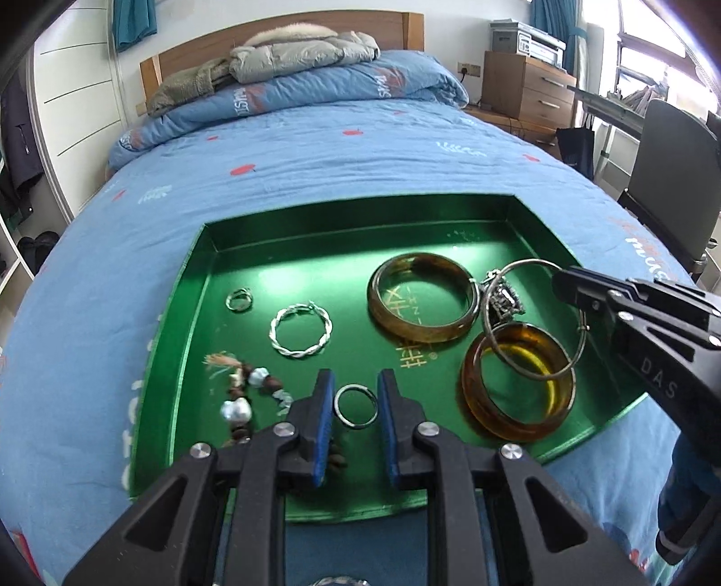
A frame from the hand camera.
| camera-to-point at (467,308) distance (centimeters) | 17.4 |
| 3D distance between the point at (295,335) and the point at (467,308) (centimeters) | 11.3 |
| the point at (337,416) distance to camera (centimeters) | 12.9 |
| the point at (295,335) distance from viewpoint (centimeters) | 16.9 |
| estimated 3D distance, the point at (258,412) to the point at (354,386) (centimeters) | 5.4 |
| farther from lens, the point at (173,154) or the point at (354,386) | point at (173,154) |
